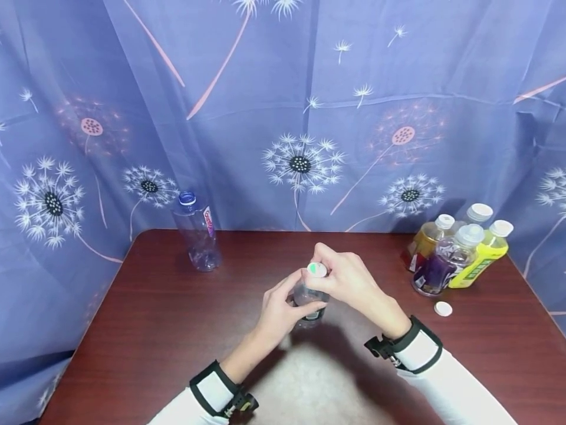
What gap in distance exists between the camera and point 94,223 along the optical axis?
610 millimetres

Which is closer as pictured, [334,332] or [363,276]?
[363,276]

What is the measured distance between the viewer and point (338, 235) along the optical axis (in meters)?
0.812

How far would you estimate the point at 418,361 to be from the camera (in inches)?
14.82

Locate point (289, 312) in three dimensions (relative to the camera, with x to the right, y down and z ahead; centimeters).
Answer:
(1.0, 18.2, 46.0)

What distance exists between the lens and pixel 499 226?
0.535m

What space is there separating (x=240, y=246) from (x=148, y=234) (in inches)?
10.63

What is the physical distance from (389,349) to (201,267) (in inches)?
18.50

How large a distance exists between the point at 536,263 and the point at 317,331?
0.528 metres

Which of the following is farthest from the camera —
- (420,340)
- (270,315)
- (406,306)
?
(406,306)

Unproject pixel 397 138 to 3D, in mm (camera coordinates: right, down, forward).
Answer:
(219, -158, 550)

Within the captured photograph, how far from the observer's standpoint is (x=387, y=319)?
0.402 meters

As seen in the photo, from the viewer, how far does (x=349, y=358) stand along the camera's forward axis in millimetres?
557

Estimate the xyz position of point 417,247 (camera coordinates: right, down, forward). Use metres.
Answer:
(0.306, 0.090, 0.656)

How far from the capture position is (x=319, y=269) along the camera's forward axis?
0.452m

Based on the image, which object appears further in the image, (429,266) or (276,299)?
(429,266)

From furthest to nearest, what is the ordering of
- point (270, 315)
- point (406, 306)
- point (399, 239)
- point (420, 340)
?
point (399, 239) > point (406, 306) > point (270, 315) > point (420, 340)

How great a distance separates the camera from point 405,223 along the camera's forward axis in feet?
2.448

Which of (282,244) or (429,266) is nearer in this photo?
(429,266)

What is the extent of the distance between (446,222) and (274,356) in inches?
18.09

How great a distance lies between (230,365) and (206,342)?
175mm

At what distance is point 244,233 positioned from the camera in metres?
0.818

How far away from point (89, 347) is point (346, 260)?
0.553 meters
